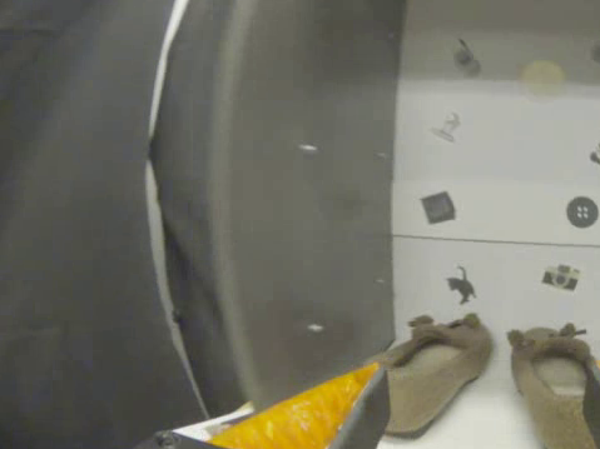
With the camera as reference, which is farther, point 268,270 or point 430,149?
point 430,149

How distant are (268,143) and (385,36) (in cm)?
24.2

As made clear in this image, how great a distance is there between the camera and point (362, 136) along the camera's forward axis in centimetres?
39.2

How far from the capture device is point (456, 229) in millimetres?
433

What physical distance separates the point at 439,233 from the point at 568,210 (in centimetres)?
15.1

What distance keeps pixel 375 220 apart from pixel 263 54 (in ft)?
0.821

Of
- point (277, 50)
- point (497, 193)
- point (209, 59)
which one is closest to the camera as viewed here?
point (277, 50)

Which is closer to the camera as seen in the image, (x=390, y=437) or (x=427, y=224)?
(x=390, y=437)

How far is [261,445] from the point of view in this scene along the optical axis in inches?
3.92

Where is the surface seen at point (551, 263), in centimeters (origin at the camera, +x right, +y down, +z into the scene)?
(27.1, 5.2, 37.8)

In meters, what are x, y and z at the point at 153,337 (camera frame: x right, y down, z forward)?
(-0.411, 0.311, 0.952)

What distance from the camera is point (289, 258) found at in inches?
12.02

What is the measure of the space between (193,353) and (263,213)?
2.886 feet

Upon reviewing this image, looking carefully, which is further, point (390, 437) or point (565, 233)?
point (565, 233)

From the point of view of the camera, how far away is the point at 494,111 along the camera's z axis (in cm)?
39.5

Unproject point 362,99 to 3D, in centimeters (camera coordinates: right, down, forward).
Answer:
(5.5, -14.0, 38.0)

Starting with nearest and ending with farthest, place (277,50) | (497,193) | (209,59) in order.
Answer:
(277,50), (497,193), (209,59)

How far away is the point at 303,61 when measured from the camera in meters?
0.286

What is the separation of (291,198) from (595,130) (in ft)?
1.081

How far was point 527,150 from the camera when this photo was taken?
1.243ft

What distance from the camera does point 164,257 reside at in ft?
3.273

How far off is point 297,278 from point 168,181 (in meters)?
0.728

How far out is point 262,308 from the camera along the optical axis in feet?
0.918
